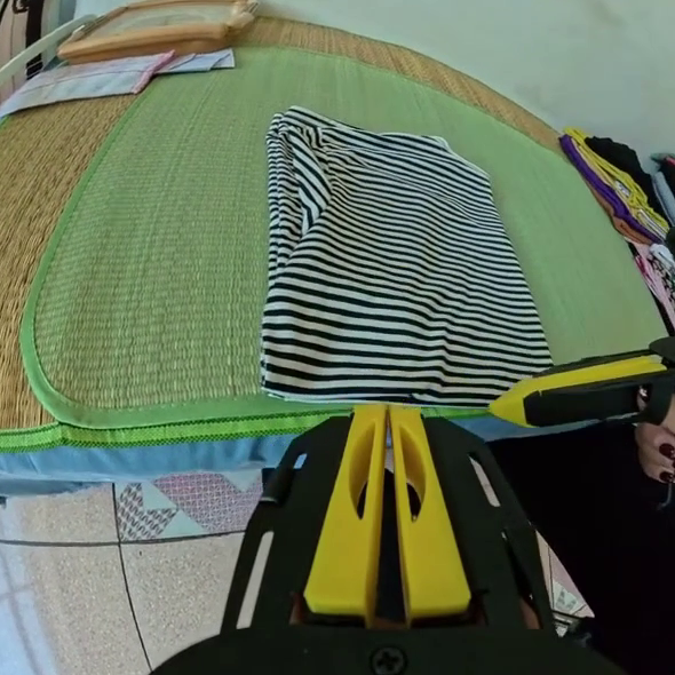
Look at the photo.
depth at the surface at <263, 159> (millimeters) ... 457
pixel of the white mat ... Not visible.
green mat in view ... Yes.
the surface at <437, 542> depth from viewpoint (millimeters) ... 61
